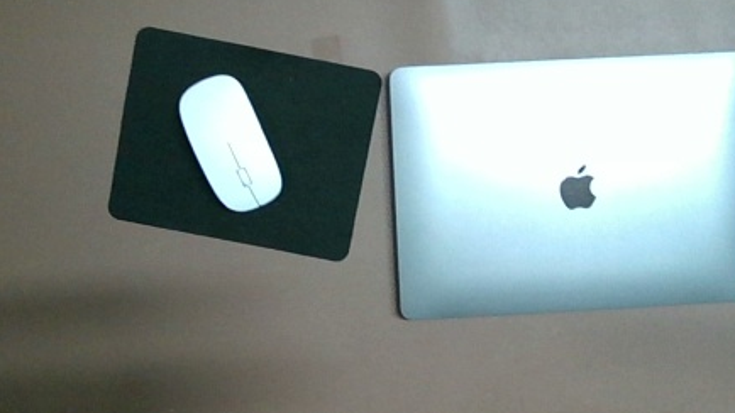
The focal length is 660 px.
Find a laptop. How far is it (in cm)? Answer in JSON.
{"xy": [564, 187], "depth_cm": 54.9}
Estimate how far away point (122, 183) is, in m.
0.549
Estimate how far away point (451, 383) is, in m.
0.568
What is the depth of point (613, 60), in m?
0.542
